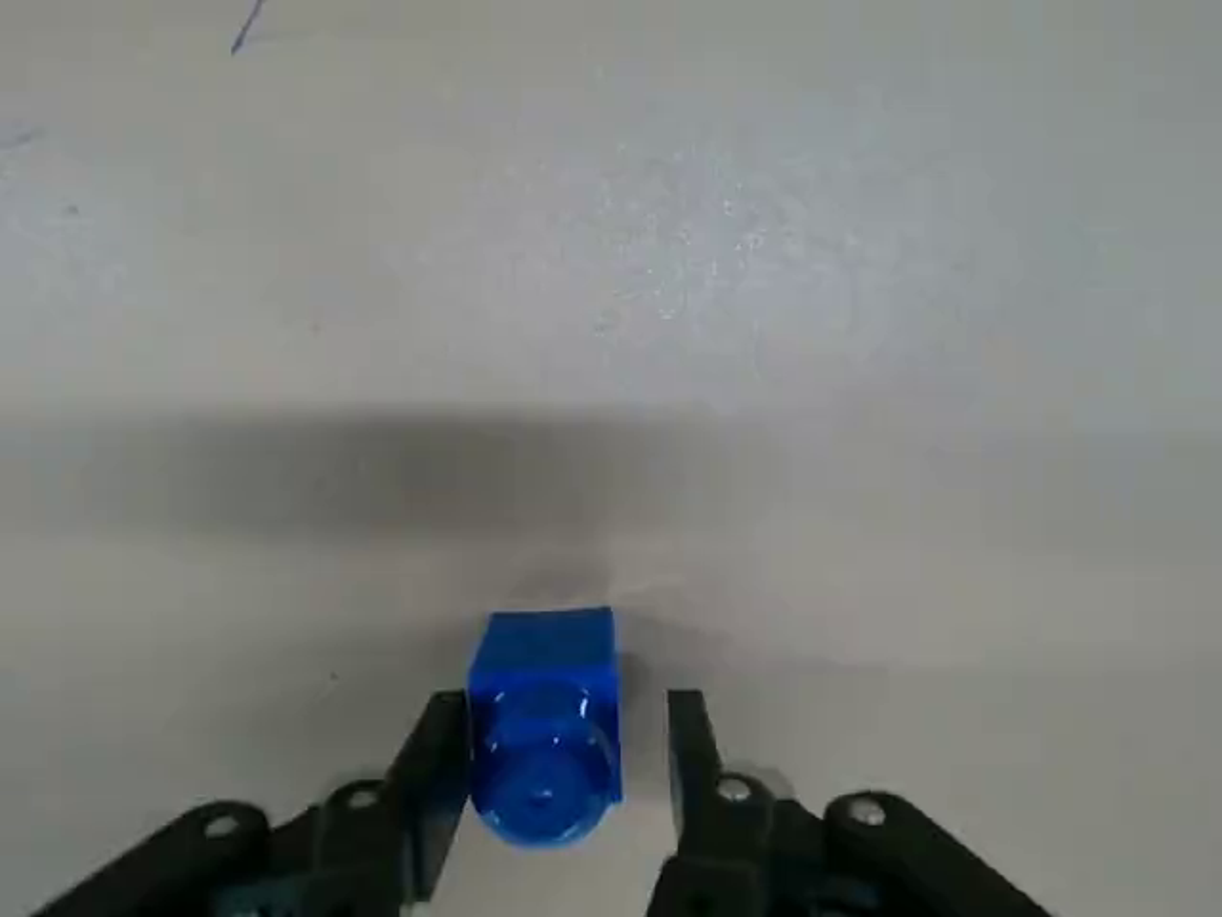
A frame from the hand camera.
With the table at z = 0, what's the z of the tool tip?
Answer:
2.9 cm
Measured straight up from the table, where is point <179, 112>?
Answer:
0.0 cm
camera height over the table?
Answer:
17.6 cm
